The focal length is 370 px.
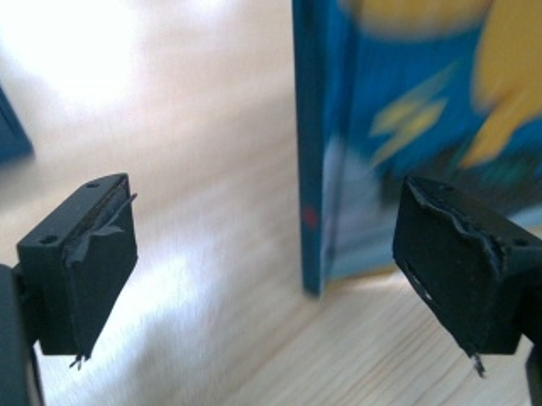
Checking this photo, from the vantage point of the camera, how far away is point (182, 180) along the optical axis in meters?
0.168

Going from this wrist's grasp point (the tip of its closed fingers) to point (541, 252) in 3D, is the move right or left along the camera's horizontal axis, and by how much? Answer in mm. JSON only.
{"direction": "right", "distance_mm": 46}

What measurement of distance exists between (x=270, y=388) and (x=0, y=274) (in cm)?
9.6

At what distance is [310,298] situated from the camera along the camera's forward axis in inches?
5.77

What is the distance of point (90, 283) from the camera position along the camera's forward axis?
0.074 meters

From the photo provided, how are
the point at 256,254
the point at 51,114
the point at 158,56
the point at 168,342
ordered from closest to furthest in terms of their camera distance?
1. the point at 168,342
2. the point at 256,254
3. the point at 51,114
4. the point at 158,56

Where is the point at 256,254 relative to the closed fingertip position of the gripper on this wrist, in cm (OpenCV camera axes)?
(-0.7, 2.0, 4.1)

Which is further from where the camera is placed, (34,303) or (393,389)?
(393,389)

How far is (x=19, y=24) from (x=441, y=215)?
25.7cm

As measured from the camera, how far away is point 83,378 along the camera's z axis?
11.7cm

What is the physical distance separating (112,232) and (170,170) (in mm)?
90

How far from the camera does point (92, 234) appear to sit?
0.075m

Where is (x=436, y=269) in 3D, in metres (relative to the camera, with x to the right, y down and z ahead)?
(0.038, 0.016, 0.089)

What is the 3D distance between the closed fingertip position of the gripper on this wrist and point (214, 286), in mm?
49

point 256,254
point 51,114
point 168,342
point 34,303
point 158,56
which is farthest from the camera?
point 158,56

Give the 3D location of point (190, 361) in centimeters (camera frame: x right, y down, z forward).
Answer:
(-2.8, 5.5, 12.6)

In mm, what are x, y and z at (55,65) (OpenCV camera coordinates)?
(-122, -78, 197)

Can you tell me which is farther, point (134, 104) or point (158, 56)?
point (158, 56)

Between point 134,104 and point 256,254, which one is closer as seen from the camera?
point 256,254

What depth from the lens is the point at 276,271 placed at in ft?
0.494

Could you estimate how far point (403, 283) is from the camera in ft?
0.517

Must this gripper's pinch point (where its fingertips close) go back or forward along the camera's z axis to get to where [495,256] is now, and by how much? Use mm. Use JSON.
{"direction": "back", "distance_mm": 40}

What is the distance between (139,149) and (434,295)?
14.0cm

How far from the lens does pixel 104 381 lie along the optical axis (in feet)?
0.387

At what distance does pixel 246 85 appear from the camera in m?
0.213

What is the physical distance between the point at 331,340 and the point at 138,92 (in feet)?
0.516

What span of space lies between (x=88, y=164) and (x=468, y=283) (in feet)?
0.508
